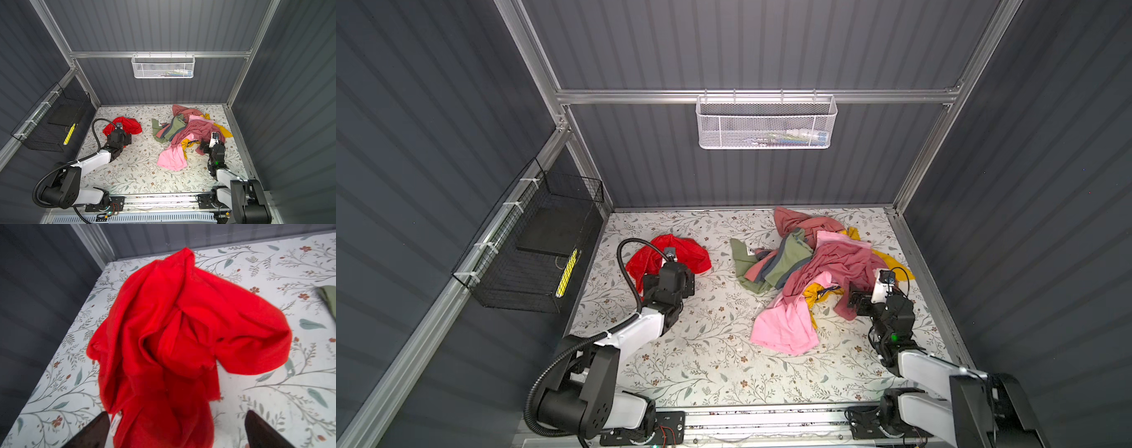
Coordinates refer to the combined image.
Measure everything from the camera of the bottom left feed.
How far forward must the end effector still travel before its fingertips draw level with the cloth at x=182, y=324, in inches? About 4.1 in, forward only.
